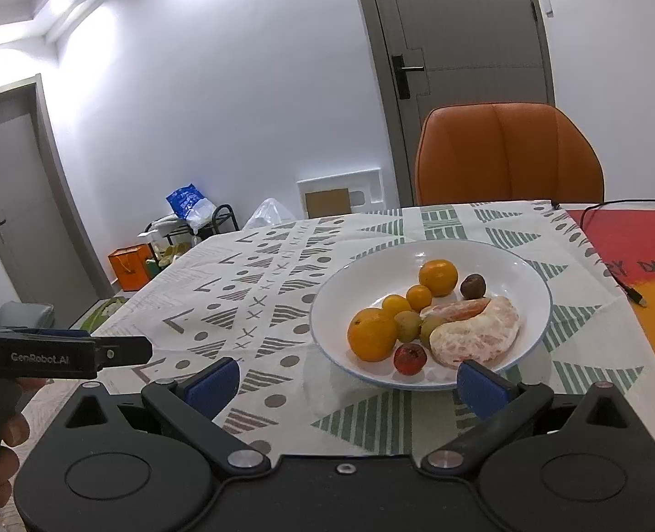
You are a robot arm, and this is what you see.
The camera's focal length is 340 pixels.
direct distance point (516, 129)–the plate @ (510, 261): 58.6cm
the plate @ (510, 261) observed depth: 29.1cm
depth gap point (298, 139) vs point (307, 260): 129.0cm
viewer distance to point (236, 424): 24.3cm
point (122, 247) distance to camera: 244.9cm
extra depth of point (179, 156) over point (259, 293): 156.2cm
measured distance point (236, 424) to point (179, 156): 210.5cm
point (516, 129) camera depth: 68.7cm
